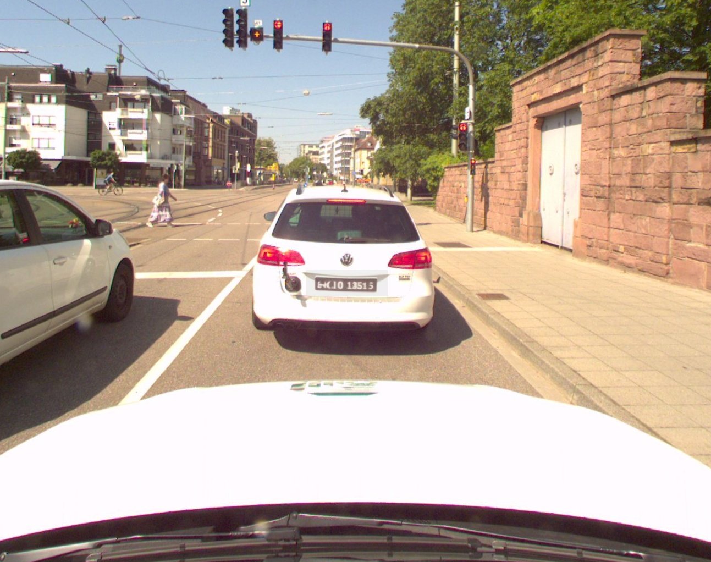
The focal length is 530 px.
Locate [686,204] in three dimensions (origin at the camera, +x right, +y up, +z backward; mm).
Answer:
(4330, 1018, -7194)

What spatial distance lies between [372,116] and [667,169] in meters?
21.5

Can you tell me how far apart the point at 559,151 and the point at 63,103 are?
66.7 m

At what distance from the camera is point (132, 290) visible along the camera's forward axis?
5970 mm

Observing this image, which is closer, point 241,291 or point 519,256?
point 241,291

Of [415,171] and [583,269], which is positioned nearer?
[583,269]

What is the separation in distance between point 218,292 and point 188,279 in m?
1.08

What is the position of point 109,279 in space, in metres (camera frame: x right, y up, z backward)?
(-2.48, 0.03, -5.32)

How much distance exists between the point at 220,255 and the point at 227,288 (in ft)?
10.2

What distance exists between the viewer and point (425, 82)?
24.4m

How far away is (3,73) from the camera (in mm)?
62663

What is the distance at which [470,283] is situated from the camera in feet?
24.7

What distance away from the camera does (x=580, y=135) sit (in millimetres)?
9740

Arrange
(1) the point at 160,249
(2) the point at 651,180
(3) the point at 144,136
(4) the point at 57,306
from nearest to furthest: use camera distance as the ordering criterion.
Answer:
(4) the point at 57,306
(2) the point at 651,180
(1) the point at 160,249
(3) the point at 144,136

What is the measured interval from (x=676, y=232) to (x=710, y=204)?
29.0 inches

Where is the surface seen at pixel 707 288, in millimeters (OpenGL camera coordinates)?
(4307, -41, -6936)

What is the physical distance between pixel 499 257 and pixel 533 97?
14.3 ft

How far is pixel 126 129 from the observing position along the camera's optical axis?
67885 millimetres

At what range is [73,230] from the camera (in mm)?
4837

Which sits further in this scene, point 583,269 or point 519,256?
point 519,256

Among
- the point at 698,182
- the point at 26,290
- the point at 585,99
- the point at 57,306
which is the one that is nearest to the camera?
the point at 26,290

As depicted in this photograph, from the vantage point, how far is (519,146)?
1291 cm

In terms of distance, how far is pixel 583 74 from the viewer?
9.49 metres
